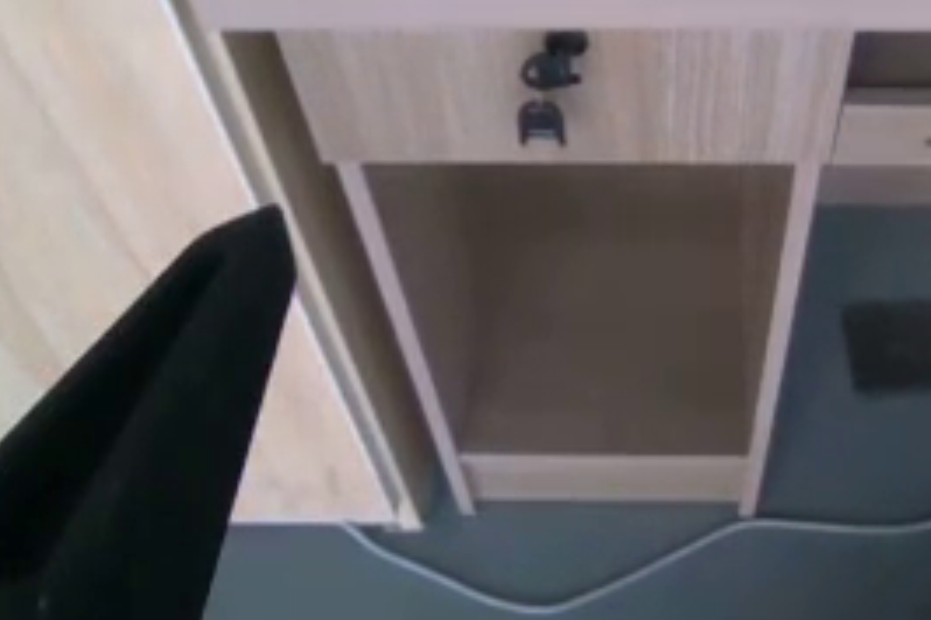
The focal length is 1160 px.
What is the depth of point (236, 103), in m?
0.627
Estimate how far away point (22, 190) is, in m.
0.679
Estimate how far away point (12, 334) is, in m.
0.809
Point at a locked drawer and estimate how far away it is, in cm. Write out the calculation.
Position in the image: (684, 96)
Edge pixels: (302, 98), (838, 98)
Apparent size = 838 - 302 = 536 px
True size ≈ 29.5 cm
Distance = focal length × true size / apparent size = 1160 × 29.5 / 536 = 63.8 cm
